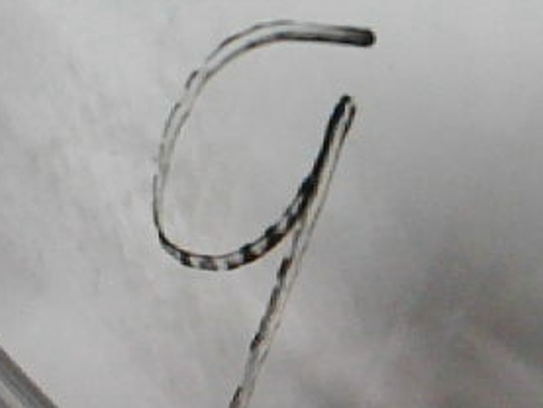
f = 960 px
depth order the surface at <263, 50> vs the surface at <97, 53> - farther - The surface at <97, 53>.
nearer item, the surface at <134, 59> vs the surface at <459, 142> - The surface at <459, 142>.
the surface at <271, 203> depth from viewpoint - 19.8 centimeters.
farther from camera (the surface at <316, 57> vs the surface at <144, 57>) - The surface at <144, 57>.
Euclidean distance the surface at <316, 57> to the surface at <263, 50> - 1.3 centimeters.
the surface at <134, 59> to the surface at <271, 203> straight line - 4.7 centimeters.
